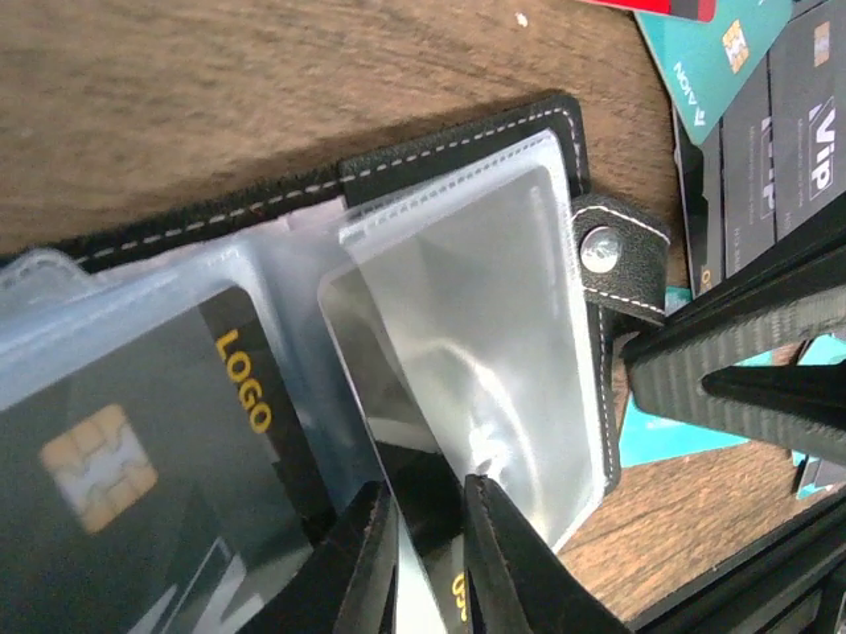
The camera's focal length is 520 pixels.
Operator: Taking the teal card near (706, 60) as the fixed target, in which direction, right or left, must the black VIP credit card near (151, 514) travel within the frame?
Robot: right
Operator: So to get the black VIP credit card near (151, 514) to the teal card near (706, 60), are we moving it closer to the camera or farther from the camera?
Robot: farther
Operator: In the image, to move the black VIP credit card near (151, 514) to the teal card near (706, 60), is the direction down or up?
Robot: up
